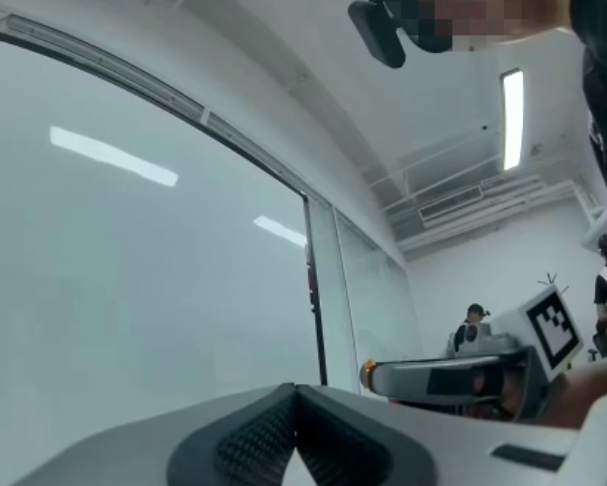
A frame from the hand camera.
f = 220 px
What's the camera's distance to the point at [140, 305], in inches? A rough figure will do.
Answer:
9 inches.
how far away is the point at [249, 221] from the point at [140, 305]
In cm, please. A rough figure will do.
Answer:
25 centimeters.
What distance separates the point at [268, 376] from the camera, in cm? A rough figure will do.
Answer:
32 centimeters.
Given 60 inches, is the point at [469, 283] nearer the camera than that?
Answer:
No.
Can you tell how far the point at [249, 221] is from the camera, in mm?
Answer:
425 millimeters.
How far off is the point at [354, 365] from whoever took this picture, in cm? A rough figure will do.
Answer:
122 centimeters.
